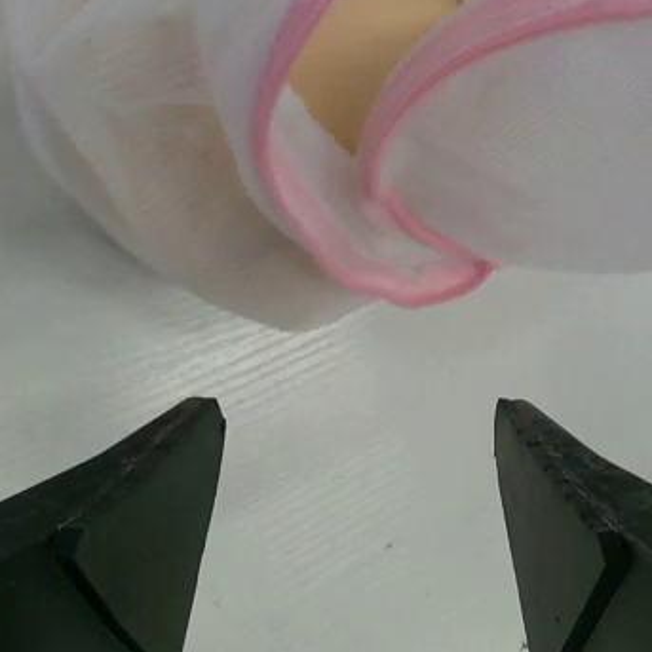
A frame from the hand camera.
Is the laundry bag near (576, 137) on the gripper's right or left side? right
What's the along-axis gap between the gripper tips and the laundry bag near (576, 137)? 5.3 centimeters
